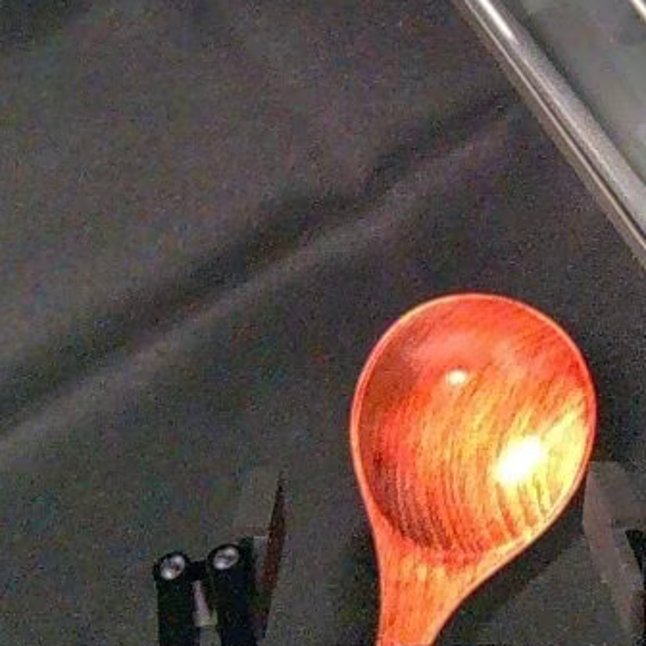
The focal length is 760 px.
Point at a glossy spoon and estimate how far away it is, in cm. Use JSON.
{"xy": [472, 412], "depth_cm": 19.8}
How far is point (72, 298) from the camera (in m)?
0.233
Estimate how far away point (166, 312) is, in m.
0.231
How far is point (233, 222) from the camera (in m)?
0.240
